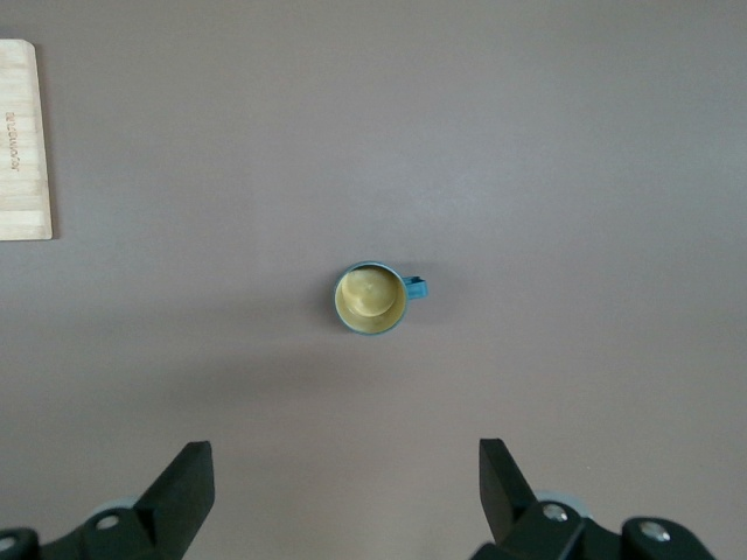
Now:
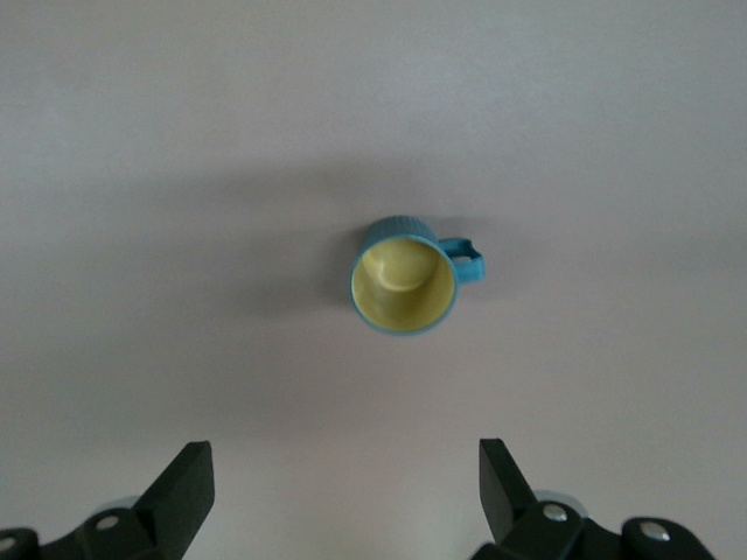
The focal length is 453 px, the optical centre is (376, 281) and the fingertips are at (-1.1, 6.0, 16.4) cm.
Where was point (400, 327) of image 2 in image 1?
[369, 329]
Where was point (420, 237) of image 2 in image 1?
[382, 264]
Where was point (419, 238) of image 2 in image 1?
[381, 265]
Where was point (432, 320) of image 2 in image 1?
[391, 324]
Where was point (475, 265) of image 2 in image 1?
[420, 286]
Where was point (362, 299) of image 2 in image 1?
[341, 310]
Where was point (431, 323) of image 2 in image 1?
[390, 326]
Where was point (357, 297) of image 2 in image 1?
[338, 305]
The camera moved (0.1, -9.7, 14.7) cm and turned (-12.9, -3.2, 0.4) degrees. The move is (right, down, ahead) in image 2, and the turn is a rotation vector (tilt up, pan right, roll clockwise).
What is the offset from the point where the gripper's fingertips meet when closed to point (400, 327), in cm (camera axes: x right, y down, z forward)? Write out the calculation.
Match in image 1: (369, 329)
Lens distortion: small
Corrected for the turn = (369, 329) rotated by (12.9, 3.2, -0.4) degrees = (394, 227)
Disparity in y = 227 - 327 = -100 px
Pixels from centre = 227 - 281 = -54 px
Depth = (focal length × move down - pixels from centre × move ahead) / disparity = (453 × (-9.7) - (-54) × 14.7) / (-100) = (-4394.1 - (-793.8)) / (-100) = -3600.3 / (-100) = 36.0 cm
Right of the camera = (x - centre x) × depth / focal length = (400 - 376) × 36.0 / 453 = 1.9 cm
Down from the camera = (y - centre y) × depth / focal length = (327 - 281) × 36.0 / 453 = 3.7 cm
Offset = (right, down, depth) - fingertips = (1.9, 3.7, 36.0) - (-1.1, 6.0, 16.4) = (3.0, -2.3, 19.6) cm
Would closing now pinch that exact spot? no
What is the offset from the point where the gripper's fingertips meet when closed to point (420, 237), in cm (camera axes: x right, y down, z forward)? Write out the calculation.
Match in image 1: (382, 264)
Lens distortion: small
Corrected for the turn = (382, 264) rotated by (12.9, 3.2, -0.4) degrees = (408, 159)
Disparity in y = 159 - 237 = -78 px
Pixels from centre = 159 - 281 = -122 px
Depth = (focal length × move down - pixels from centre × move ahead) / disparity = (453 × (-9.7) - (-122) × 14.7) / (-78) = (-4394.1 - (-1793.4)) / (-78) = -2600.7 / (-78) = 33.3 cm
Right of the camera = (x - centre x) × depth / focal length = (420 - 376) × 33.3 / 453 = 3.2 cm
Down from the camera = (y - centre y) × depth / focal length = (237 - 281) × 33.3 / 453 = -3.2 cm
Offset = (right, down, depth) - fingertips = (3.2, -3.2, 33.3) - (-1.1, 6.0, 16.4) = (4.3, -9.2, 16.9) cm
Would closing now pinch that exact spot? no
